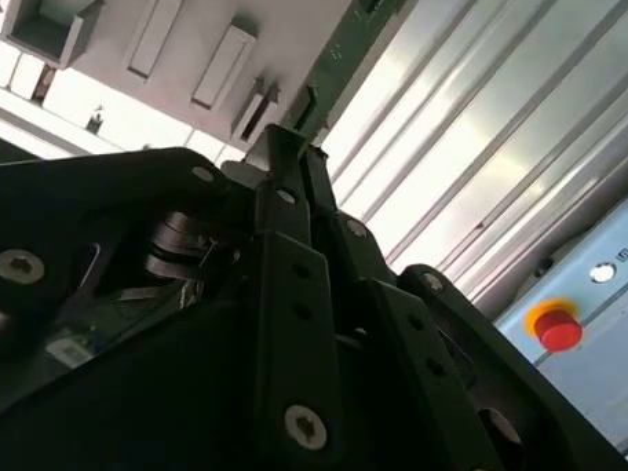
1. hey, quick one: which side does the red button at (558, 329) need to scoot toward to be centred horizontally in the picture?
Left.
2. Quick one: the red button at (558, 329) narrower than 50 millimetres? Yes or no?
Yes.
